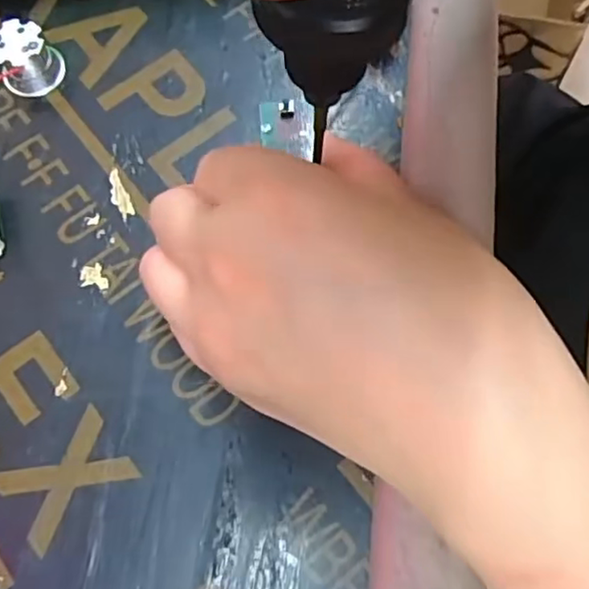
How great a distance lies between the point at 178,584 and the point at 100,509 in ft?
0.106

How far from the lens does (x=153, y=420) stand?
0.200 m

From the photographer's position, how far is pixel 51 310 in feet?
0.693

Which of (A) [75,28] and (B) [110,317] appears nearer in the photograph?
(B) [110,317]

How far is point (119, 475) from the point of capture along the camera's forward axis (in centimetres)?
19.5

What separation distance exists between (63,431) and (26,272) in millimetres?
56

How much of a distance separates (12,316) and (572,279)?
0.801ft

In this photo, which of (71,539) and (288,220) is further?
(71,539)

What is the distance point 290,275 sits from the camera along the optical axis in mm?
143

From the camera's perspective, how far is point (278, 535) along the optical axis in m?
0.189

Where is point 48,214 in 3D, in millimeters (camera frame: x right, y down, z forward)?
(-86, -28, 222)

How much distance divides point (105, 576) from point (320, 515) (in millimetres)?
65

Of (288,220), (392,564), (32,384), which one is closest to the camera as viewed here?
(288,220)

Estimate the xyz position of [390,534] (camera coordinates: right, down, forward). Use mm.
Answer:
(28, 69, 182)

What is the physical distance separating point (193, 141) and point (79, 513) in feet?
0.425

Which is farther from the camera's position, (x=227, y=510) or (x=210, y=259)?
(x=227, y=510)

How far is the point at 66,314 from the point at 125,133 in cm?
7.0

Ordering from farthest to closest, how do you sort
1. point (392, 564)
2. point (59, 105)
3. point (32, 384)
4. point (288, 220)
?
point (59, 105) → point (32, 384) → point (392, 564) → point (288, 220)

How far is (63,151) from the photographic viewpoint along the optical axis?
22.9 cm

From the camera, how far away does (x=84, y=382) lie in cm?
20.4

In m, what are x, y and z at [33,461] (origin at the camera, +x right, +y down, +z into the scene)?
(-0.080, 0.051, 0.197)

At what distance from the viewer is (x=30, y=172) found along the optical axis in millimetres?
227

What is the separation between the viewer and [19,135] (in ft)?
0.759
